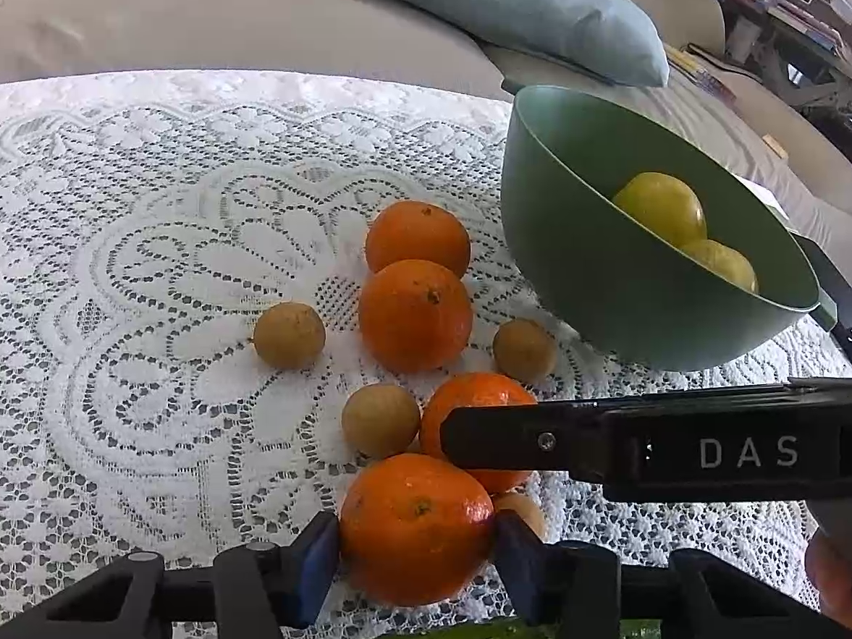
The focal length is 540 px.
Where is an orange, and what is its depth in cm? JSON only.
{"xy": [416, 519], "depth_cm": 13.5}
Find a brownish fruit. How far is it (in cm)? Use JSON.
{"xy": [380, 415], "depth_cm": 18.1}
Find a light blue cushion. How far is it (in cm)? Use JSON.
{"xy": [520, 1], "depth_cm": 54.8}
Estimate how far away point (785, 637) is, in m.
0.060
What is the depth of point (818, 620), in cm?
6.1
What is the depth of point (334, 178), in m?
0.295
